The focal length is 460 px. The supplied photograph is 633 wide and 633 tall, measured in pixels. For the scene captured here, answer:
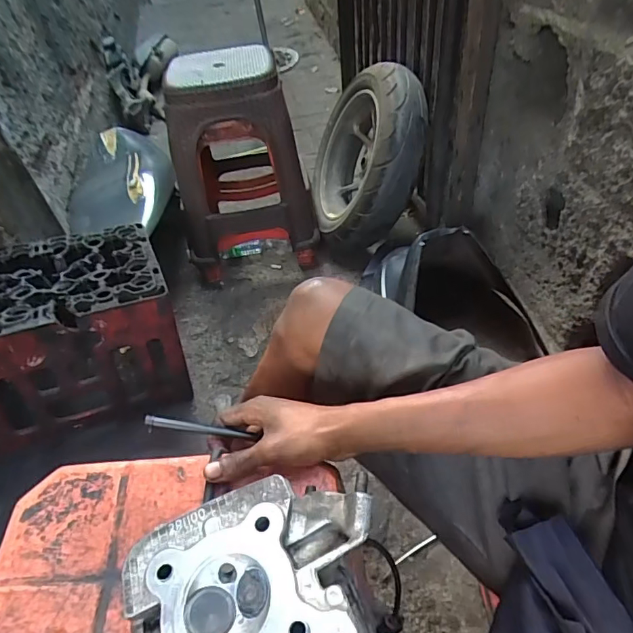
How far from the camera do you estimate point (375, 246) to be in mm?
1337

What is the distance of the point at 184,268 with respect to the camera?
4.750 feet

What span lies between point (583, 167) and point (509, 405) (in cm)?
60.3

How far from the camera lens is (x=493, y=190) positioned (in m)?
1.074

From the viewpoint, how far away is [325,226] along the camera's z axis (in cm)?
134.8

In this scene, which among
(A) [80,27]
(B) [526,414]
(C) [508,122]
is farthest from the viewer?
(A) [80,27]

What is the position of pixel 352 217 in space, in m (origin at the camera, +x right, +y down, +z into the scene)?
(0.094, -0.258, 1.203)

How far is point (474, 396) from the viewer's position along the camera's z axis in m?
0.380

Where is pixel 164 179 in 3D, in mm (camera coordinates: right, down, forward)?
(-432, -389, 1312)

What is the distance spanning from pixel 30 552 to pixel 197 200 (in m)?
0.995

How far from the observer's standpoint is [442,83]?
1.066 meters

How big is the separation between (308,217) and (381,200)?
0.238 m

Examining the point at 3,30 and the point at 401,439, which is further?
the point at 3,30

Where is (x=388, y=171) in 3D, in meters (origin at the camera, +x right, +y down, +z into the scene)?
(0.172, -0.348, 1.111)

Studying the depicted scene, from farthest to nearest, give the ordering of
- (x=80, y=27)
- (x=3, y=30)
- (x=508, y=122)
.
(x=80, y=27) > (x=3, y=30) > (x=508, y=122)

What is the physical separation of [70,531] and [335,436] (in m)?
0.231

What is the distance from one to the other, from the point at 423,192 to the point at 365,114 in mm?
282

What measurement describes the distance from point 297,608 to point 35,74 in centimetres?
167.8

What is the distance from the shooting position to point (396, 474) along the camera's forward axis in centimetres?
49.9

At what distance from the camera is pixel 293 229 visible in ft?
4.307

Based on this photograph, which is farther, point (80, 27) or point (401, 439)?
point (80, 27)

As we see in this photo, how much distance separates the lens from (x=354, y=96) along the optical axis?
4.157ft

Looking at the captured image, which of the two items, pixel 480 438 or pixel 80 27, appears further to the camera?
pixel 80 27
